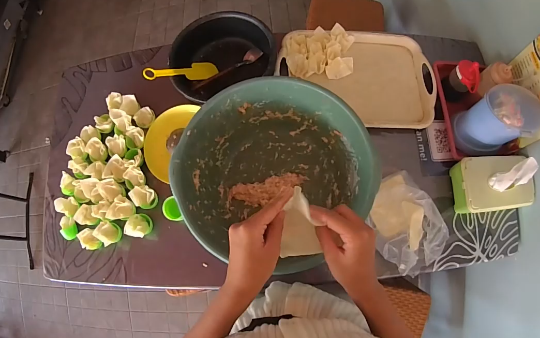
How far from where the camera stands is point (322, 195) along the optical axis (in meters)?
0.660

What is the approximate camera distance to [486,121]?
1.975 ft

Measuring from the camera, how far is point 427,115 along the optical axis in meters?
0.680

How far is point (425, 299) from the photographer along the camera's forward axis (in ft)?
2.733

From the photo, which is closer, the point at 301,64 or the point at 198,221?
the point at 198,221

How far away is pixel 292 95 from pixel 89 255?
578 mm

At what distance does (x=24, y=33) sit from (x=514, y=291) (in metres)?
3.019

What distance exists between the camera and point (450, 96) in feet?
2.190

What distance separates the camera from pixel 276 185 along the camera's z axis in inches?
25.65

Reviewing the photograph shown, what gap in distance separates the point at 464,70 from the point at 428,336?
1.088 m

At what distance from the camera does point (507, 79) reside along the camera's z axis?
0.546 meters

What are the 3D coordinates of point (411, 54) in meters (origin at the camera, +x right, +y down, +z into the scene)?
(0.363, -0.299, 0.724)

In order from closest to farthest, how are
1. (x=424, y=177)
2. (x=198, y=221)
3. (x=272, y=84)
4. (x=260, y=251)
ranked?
(x=260, y=251), (x=198, y=221), (x=272, y=84), (x=424, y=177)

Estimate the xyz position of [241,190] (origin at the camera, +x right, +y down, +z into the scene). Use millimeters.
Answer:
(-59, 45, 657)

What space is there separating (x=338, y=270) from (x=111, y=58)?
78.9 cm

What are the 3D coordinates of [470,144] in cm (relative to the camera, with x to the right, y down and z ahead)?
(46.8, -6.4, 63.7)

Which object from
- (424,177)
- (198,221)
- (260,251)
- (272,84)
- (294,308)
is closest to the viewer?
(260,251)

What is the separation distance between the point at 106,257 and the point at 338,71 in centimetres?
68.5

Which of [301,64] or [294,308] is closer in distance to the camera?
[294,308]

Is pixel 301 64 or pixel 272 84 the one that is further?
pixel 301 64

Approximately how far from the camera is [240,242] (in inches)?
13.70

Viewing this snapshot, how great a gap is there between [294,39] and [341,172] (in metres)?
0.334

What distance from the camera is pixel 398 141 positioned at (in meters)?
0.683
